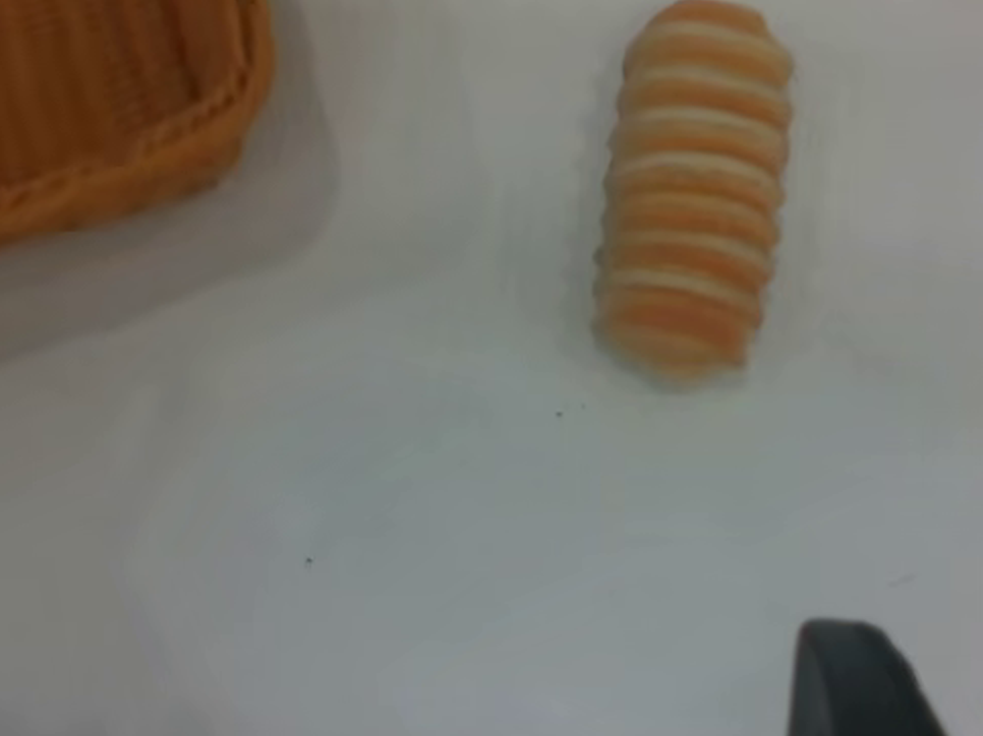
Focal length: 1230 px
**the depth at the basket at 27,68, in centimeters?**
Roughly 49.8 cm from the viewpoint.

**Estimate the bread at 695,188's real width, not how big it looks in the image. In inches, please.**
That'd be about 2.5 in.

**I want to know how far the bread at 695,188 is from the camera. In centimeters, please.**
About 42.8 cm.

